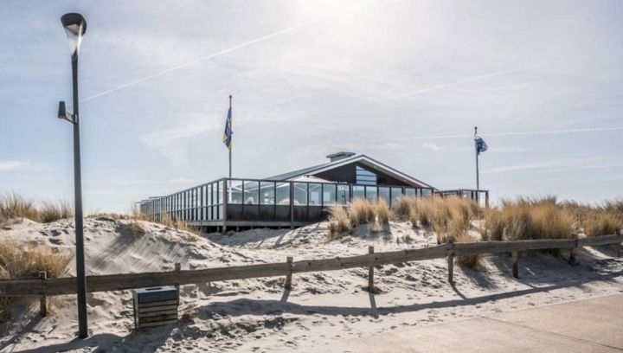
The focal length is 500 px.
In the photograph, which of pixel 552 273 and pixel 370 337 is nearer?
pixel 370 337

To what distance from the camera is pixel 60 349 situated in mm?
6609

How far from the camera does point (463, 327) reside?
741 cm

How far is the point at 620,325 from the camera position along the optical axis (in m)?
7.41

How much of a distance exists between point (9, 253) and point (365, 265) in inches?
248

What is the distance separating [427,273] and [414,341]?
16.5 feet

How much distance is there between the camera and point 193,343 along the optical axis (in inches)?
270

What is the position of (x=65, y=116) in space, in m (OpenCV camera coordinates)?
(-3.35, -0.82, 6.86)

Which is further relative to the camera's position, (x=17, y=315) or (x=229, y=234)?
(x=229, y=234)

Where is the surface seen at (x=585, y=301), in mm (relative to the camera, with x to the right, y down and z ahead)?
(5122, 2338, 9430)

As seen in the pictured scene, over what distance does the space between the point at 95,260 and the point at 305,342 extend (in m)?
4.74

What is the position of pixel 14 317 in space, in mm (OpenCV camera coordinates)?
(-4317, 2042, 7324)

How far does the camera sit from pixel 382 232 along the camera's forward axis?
625 inches

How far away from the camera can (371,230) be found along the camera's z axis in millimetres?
15930

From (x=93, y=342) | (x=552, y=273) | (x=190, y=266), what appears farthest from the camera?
(x=552, y=273)

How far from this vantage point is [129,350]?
6.56m

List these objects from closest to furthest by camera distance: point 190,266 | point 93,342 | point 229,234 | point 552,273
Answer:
point 93,342 → point 190,266 → point 552,273 → point 229,234

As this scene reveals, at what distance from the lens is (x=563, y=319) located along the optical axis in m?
7.86

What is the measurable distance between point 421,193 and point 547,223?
13800mm

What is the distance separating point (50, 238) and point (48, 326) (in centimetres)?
291

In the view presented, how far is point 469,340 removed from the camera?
22.0 feet

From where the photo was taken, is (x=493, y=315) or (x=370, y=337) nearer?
(x=370, y=337)

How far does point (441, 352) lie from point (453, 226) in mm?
9066
